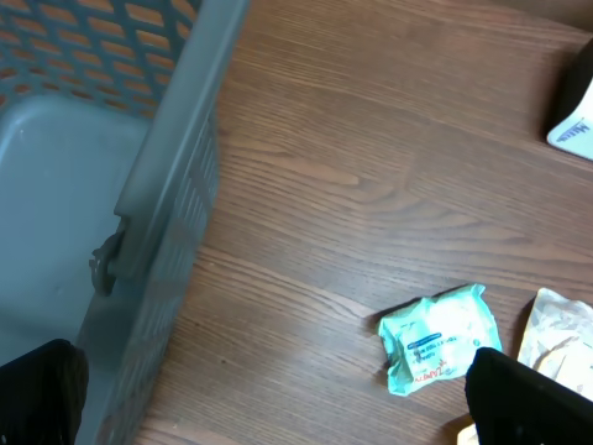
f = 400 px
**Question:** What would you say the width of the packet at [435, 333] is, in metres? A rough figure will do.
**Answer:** 0.07 metres

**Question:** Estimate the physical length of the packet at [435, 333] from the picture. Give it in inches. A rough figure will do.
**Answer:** 4 inches

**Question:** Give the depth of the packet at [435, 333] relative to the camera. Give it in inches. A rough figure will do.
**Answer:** 14 inches

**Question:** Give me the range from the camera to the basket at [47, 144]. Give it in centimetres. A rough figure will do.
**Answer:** 40 centimetres

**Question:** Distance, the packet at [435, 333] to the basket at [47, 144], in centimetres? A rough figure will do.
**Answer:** 42 centimetres

